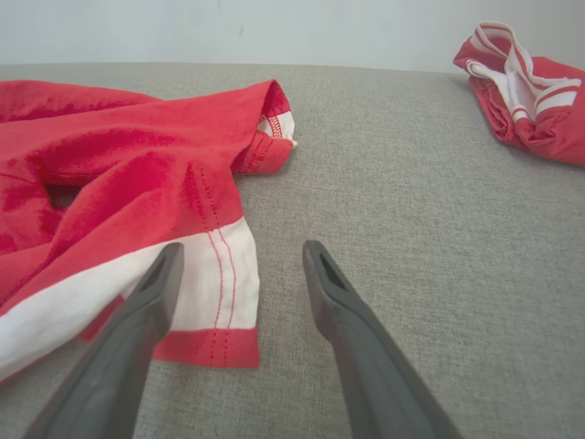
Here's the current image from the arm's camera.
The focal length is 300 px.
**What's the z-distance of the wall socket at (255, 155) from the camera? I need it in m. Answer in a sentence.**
No wall socket in view, so I can't say.

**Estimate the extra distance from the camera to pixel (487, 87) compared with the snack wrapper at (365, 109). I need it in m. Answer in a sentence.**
I can't answer that: there isn't a snack wrapper in the photo.

**How far away does pixel (549, 322) sit from the point where this was shot? I need it in m. Answer in a sentence.**
From where the picture was taken, pixel (549, 322) is about 0.138 meters away.

**Any garment in view?**
yes

**Of the two, pixel (364, 327) and pixel (273, 153), which is closest to the camera? Answer in a sentence.**
When pixel (364, 327) and pixel (273, 153) are compared by distance to the camera, the closer is pixel (364, 327).

